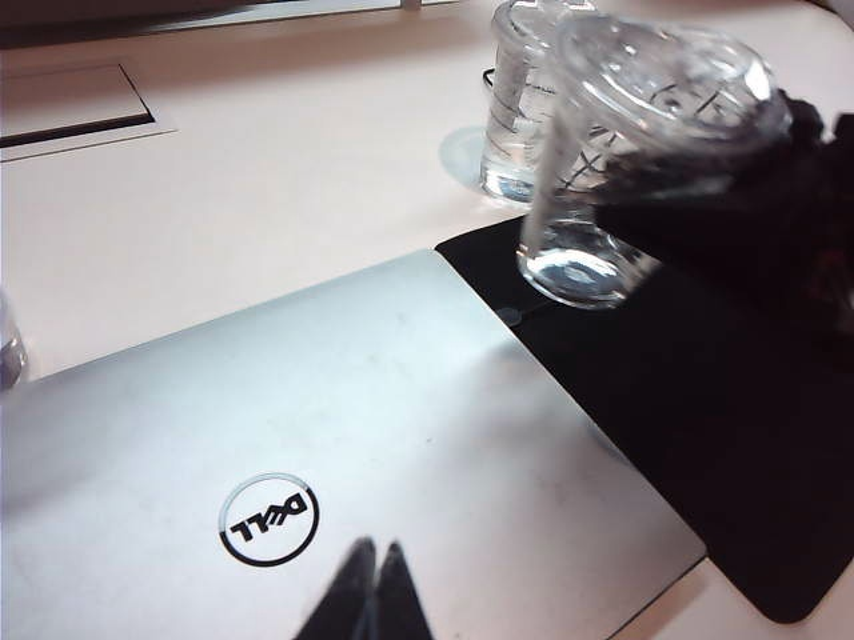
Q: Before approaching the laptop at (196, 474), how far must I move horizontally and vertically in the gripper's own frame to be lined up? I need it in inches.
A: The sideways and vertical offset from the gripper's axis to the laptop at (196, 474) is 3.8 in to the left and 4.1 in down.
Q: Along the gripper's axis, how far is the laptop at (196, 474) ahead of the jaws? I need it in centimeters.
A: Roughly 13.2 cm ahead of the tips.
